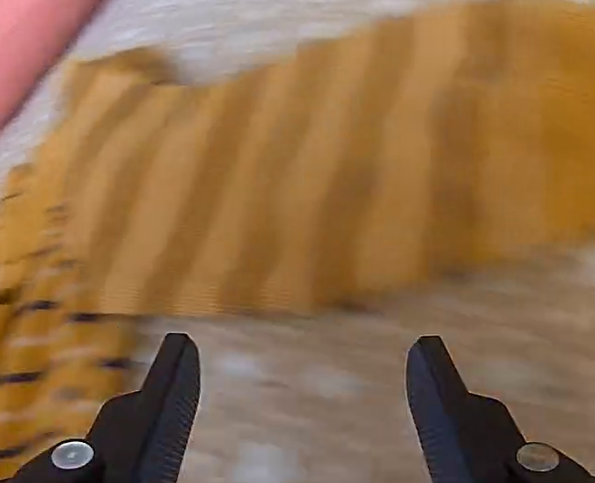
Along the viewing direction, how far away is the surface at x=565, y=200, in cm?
14.2 cm.

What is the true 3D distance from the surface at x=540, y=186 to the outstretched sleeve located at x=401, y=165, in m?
0.049 m.

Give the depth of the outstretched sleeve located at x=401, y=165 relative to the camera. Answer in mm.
181 mm.

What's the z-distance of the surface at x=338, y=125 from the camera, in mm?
206 mm.

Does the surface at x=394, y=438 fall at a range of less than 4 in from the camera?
No.

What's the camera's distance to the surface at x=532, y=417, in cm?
12.6 cm.

